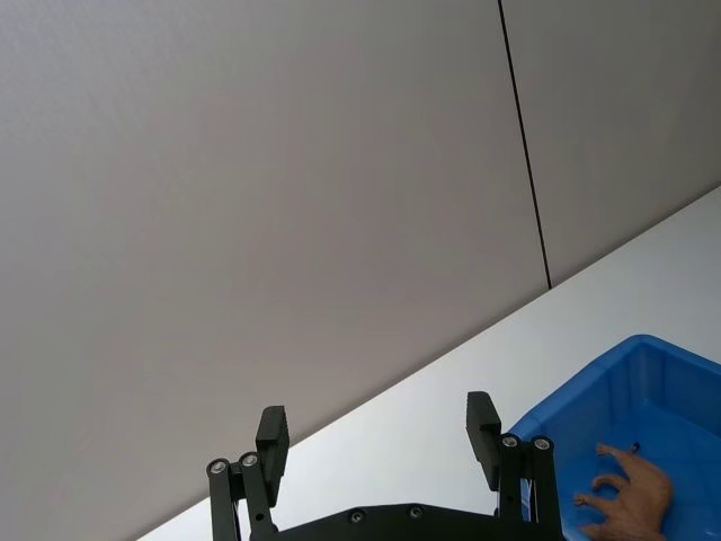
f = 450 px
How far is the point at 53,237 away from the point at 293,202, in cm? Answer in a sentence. That's roughly 18.3 centimeters.
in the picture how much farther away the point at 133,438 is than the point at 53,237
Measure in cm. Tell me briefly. Roughly 6.6 centimeters.
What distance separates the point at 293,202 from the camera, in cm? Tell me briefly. 39.2 centimeters from the camera.
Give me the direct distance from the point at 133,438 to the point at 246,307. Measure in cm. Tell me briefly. About 15.2 centimeters.
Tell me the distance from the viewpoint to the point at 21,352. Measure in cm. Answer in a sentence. It's roughly 33.4 centimeters from the lens.
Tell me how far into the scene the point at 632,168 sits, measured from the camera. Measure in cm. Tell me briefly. Approximately 55.9 centimeters.
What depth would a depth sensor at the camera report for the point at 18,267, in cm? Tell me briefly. Roughly 31.9 centimeters.
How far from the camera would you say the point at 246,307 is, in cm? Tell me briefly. Roughly 40.0 centimeters.
